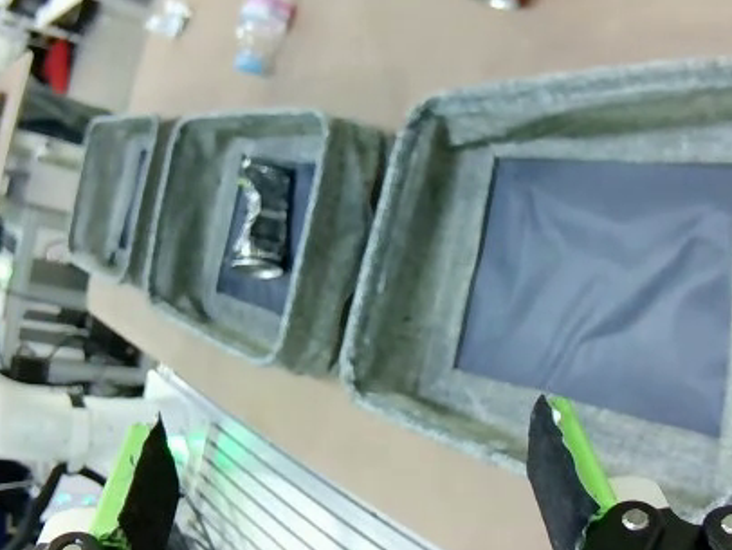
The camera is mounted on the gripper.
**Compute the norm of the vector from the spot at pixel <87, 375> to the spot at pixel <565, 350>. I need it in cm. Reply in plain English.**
Best guess: 240.1 centimeters.

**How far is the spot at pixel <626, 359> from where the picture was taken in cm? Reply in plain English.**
That's 37.7 centimeters.

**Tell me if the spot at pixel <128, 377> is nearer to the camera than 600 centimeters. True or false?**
true

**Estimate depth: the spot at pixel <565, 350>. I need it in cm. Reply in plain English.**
Close to 41.1 centimeters.

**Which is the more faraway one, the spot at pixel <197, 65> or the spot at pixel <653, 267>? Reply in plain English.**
The spot at pixel <197, 65>.

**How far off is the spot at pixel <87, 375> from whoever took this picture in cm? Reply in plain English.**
Its depth is about 244.3 centimeters.

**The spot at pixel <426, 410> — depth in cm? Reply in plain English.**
Approximately 43.6 centimeters.

